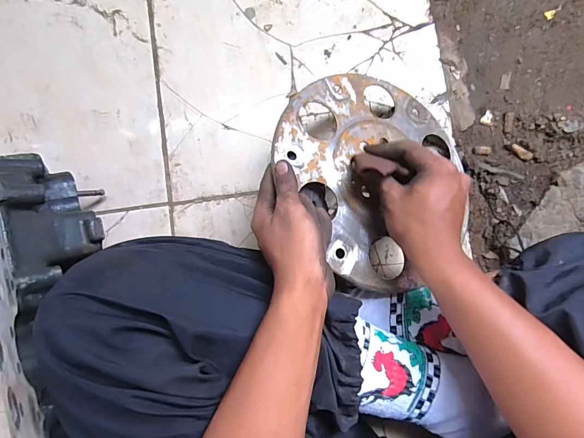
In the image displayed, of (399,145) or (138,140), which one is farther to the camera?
(138,140)

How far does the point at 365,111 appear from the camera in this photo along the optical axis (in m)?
0.450

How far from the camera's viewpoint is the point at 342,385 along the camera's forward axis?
0.343 metres

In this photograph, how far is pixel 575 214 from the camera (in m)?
0.467

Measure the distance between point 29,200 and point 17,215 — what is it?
19 millimetres

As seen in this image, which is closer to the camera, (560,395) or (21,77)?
(560,395)

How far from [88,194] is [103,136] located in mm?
98

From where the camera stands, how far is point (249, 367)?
0.296 metres

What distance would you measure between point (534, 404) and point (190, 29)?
58.8 centimetres

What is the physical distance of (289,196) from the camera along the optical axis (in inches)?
13.63

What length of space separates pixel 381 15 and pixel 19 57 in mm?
527

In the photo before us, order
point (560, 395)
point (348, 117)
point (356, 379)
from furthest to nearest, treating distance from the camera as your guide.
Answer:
point (348, 117) > point (356, 379) > point (560, 395)

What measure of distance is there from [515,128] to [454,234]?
260mm

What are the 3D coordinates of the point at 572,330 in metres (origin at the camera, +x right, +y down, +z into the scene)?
(0.244, 0.097, 0.323)

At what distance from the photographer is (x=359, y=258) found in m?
0.396

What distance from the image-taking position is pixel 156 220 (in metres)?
0.522

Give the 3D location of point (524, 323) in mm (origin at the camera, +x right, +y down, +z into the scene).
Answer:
(191, 86, 305)

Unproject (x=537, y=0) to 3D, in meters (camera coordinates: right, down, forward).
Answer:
(0.341, -0.303, 0.515)

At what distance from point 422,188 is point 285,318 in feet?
0.568

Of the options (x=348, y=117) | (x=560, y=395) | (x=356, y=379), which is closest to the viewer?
(x=560, y=395)

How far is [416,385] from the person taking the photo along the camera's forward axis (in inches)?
14.54

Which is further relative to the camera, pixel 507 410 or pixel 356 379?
pixel 356 379

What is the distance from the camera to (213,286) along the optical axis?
1.068 ft
